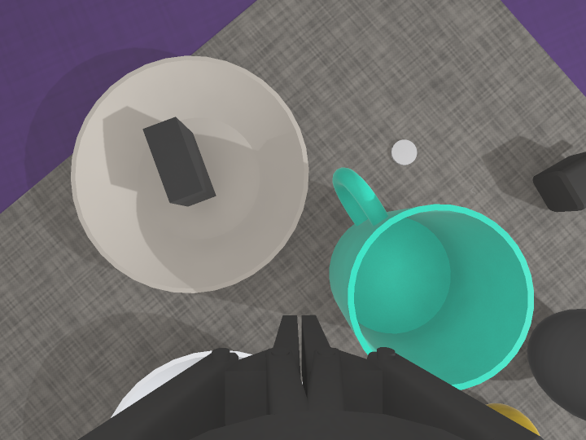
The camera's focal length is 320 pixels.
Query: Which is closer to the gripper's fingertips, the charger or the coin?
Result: the coin
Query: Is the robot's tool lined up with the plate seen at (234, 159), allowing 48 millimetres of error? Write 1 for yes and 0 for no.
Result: 0
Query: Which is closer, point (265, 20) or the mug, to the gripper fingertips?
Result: the mug
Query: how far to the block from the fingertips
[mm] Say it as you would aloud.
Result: one hundred thirty-three millimetres
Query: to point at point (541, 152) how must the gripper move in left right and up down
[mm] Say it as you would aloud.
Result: right by one hundred eighty-one millimetres, then up by ninety-four millimetres
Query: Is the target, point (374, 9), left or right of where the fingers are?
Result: right
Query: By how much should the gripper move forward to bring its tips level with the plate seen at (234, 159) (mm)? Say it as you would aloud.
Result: one hundred twelve millimetres
